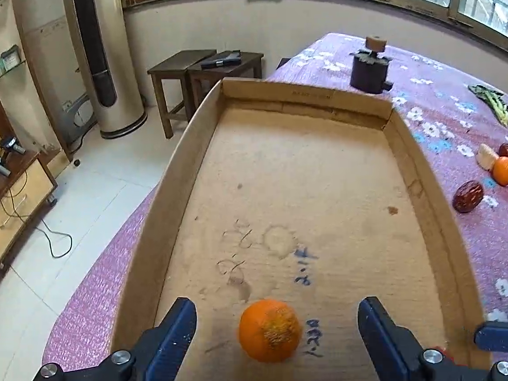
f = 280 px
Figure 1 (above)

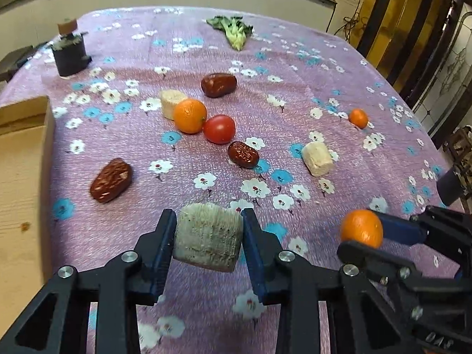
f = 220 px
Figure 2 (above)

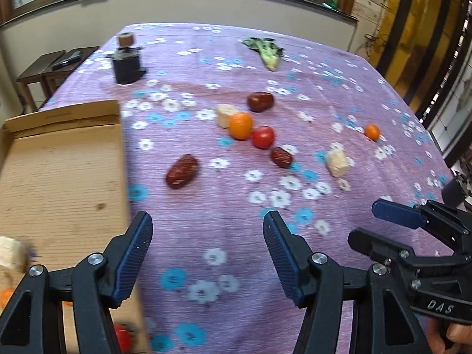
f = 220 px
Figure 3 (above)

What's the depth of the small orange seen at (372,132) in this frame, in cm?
31.1 centimeters

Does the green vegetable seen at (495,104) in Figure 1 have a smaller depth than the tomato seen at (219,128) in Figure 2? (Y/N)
N

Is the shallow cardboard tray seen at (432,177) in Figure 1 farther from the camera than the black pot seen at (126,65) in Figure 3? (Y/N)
N

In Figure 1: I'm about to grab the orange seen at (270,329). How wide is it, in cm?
3.2 centimeters

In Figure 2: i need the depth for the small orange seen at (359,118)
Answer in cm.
27.3 centimeters

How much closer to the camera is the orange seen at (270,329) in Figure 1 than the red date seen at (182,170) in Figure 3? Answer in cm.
10.7 centimeters

